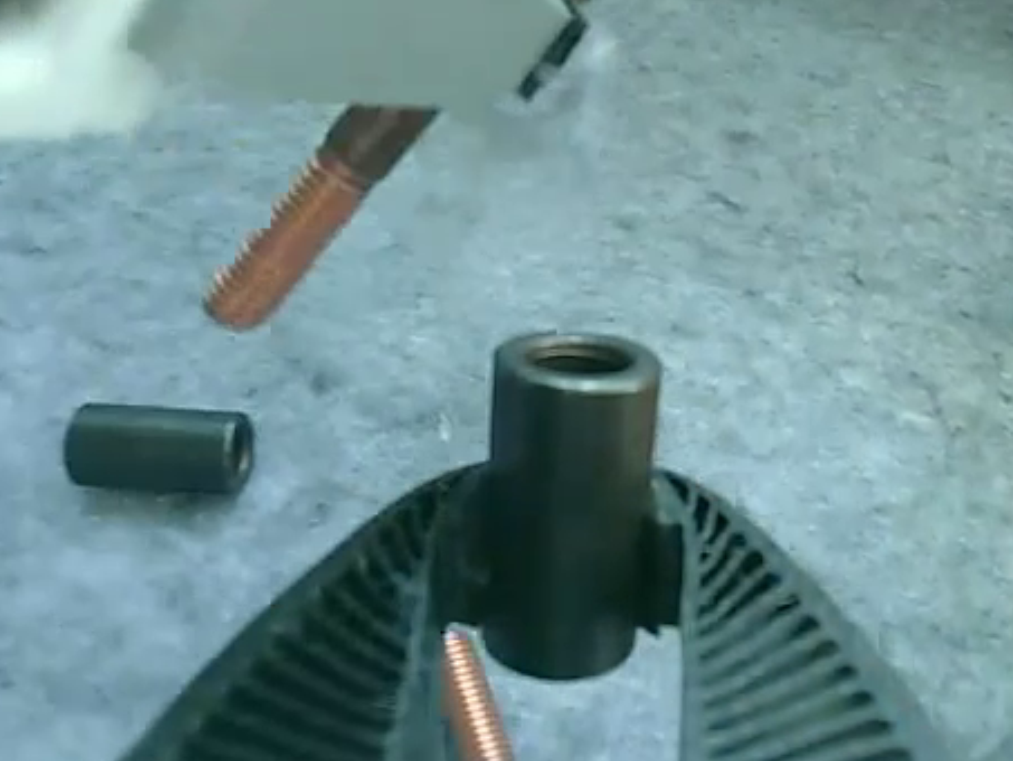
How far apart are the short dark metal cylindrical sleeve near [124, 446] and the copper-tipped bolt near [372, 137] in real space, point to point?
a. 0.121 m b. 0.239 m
a
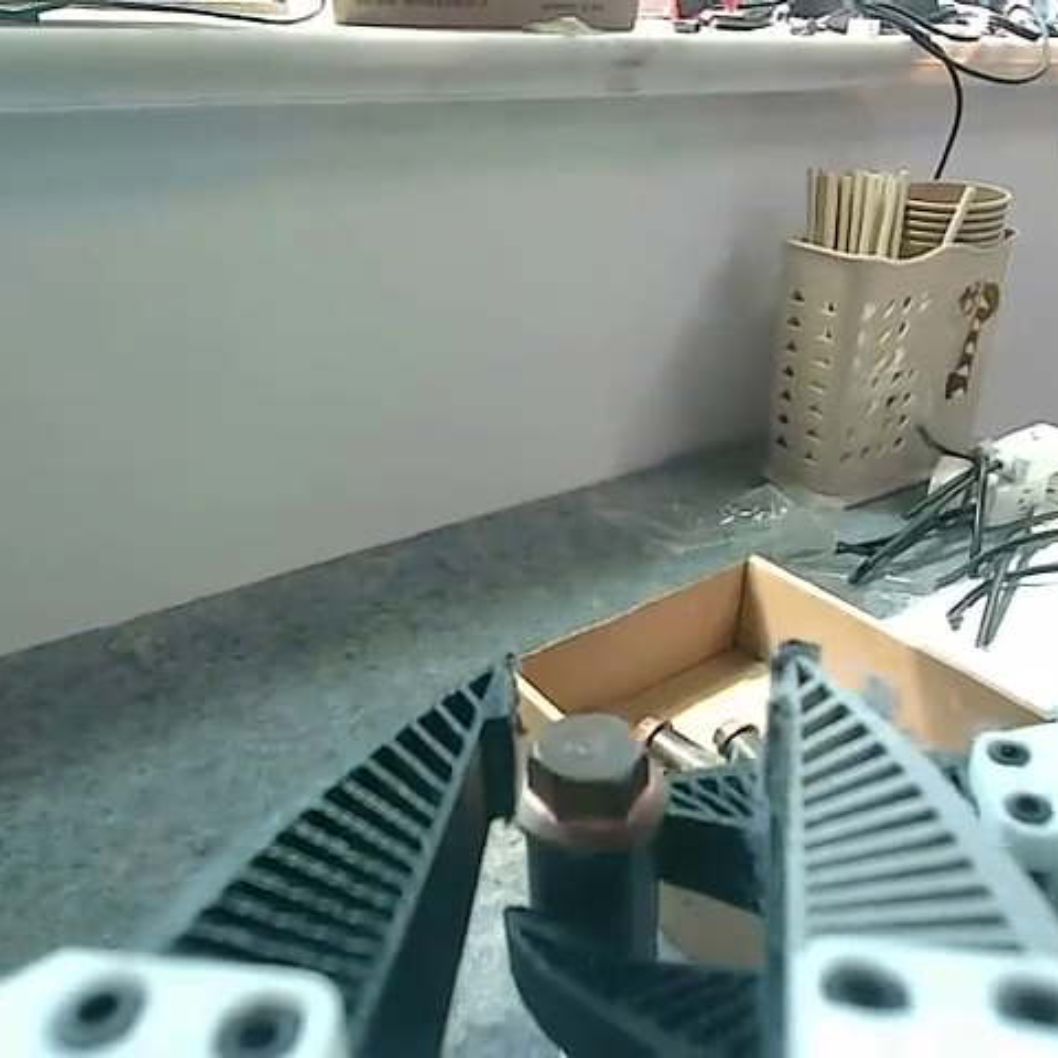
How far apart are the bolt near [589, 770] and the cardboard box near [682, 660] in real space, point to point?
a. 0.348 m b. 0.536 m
a
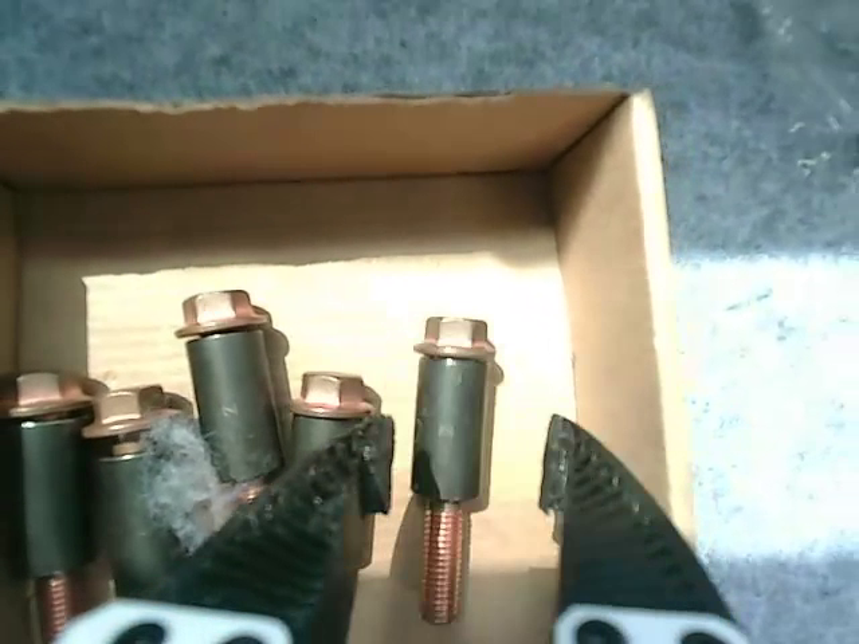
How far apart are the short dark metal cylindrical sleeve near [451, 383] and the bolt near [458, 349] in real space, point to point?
0.008 m
